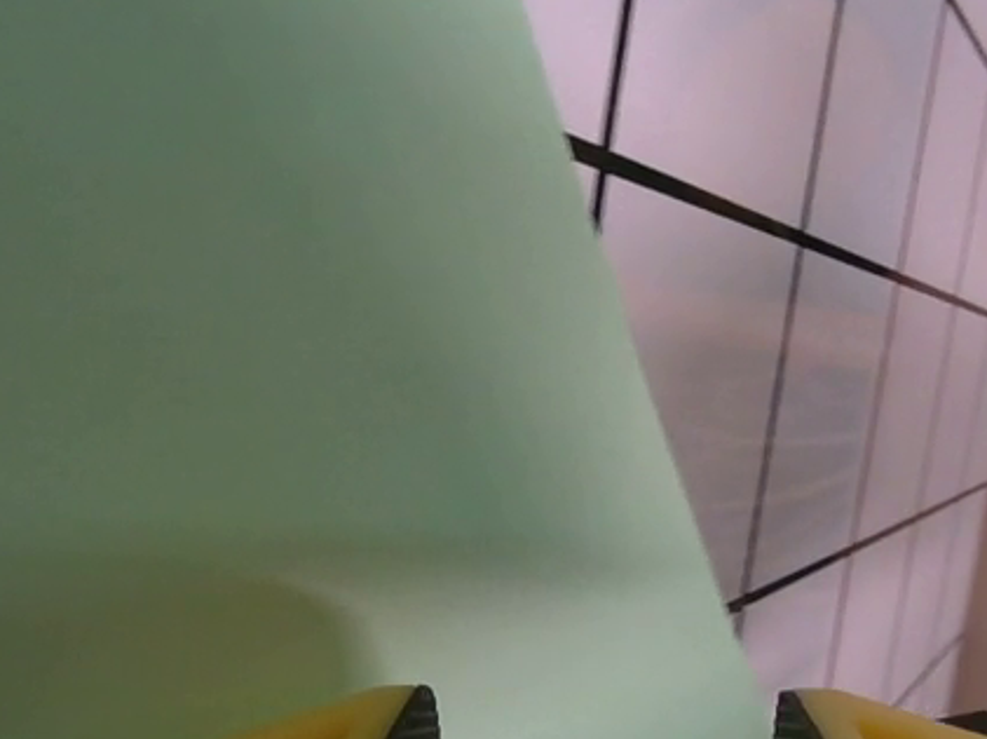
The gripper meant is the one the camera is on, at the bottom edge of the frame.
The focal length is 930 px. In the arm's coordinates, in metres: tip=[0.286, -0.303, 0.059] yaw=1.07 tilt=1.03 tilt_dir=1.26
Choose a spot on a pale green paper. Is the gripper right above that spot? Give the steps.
Pale green paper: pixel (252, 416)
Spot straight below the gripper: (285, 604)
Gap right in the image: about -0.001 m
Gap up in the image: about 0.025 m
Image right, in the arm's axes = (cos(yaw), sin(yaw)) = (cos(1.07), sin(1.07)) = (0.480, 0.877)
Image up, in the arm's axes = (-sin(yaw), cos(yaw)) = (-0.877, 0.480)
Move = gap right * image right + gap up * image up = -0.001 * (0.480, 0.877) + 0.025 * (-0.877, 0.480) = (-0.022, 0.011) m
New position = tip + move = (0.286, -0.303) + (-0.022, 0.011) = (0.264, -0.292) m
Length of the move = sqrt((-0.022)^2 + 0.011^2) = 0.025 m
Lined up (within 0.02 m)? 0.025 >= 0.02, so no
